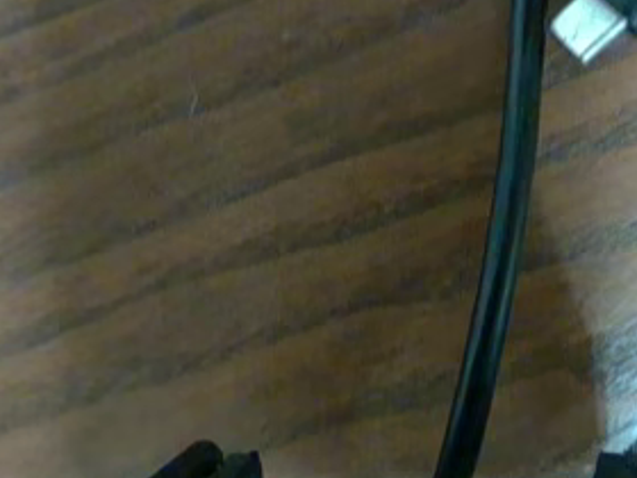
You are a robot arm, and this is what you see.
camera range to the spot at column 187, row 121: 0.106 m
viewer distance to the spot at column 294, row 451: 0.110 m
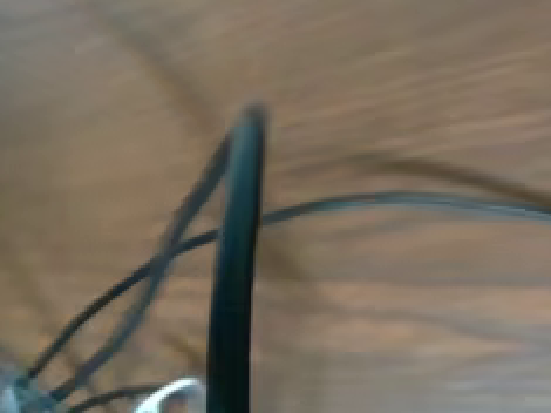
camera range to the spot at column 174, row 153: 0.389 m
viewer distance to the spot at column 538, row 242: 0.288 m
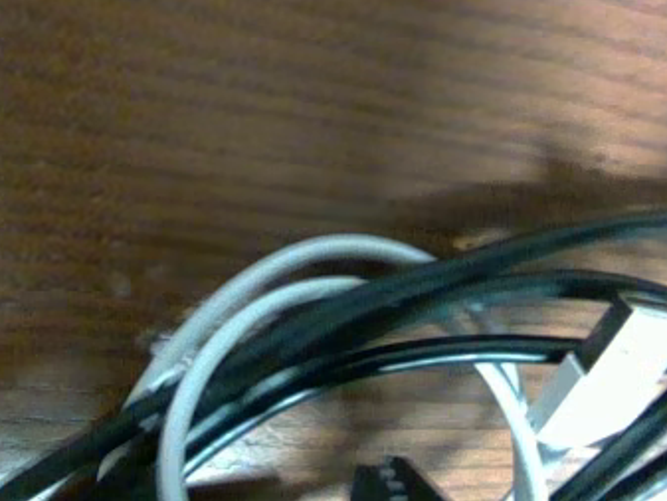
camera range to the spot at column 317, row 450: 0.113 m
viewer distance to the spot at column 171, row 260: 0.091 m
